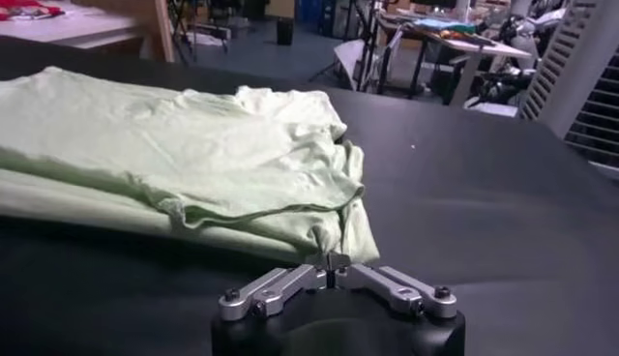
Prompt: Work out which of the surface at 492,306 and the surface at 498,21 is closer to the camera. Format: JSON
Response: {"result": "surface at 492,306"}

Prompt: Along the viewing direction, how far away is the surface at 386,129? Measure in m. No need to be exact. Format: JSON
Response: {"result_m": 0.50}

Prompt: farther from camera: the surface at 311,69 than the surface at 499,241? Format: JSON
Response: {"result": true}

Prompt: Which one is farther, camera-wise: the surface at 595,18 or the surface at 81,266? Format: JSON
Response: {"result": "surface at 595,18"}

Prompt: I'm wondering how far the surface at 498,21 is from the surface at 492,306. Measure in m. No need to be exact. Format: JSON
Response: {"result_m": 3.00}

